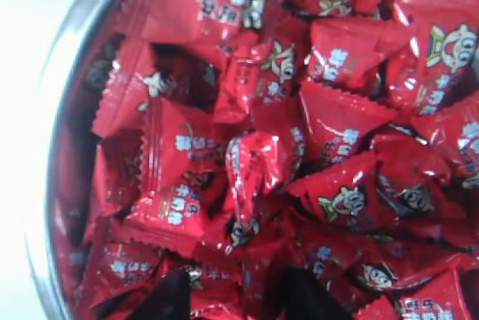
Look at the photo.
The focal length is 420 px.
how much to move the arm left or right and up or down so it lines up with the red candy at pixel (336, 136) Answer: 1.2 in right, 1.7 in up
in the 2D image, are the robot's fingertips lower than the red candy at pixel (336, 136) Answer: yes
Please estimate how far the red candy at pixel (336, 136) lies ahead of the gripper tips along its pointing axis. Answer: 0.9 in
